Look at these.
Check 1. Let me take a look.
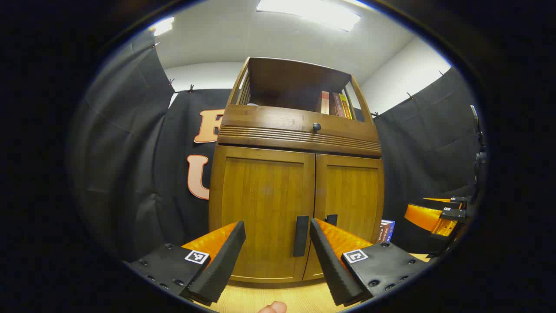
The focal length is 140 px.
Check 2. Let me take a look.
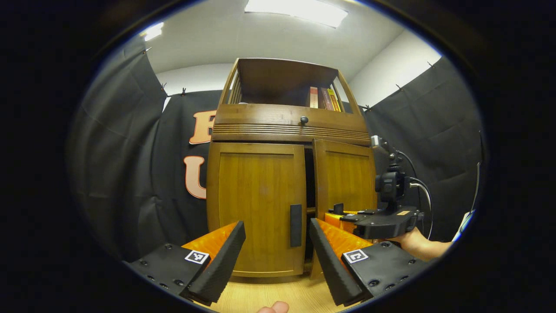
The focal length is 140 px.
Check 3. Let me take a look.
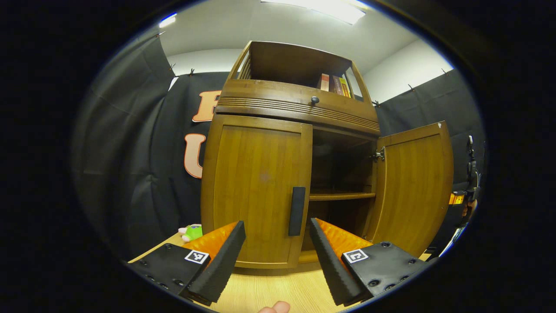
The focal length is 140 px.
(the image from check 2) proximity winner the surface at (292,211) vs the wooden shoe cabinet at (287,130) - the surface at (292,211)
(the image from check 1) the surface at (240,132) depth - 37.6 centimeters
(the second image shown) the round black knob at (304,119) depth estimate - 41.1 centimeters
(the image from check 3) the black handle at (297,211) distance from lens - 30.0 centimeters
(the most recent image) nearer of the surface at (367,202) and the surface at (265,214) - the surface at (265,214)
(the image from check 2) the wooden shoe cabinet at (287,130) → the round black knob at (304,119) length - 6.7 centimeters
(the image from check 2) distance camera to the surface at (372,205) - 37.8 centimeters
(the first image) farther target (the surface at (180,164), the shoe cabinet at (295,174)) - the surface at (180,164)
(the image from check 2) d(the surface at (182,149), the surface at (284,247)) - 92.0 centimeters
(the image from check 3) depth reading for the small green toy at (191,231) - 45.8 centimeters
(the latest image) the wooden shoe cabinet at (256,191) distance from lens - 32.8 centimeters
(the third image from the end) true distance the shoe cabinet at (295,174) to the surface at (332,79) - 70.0 centimeters
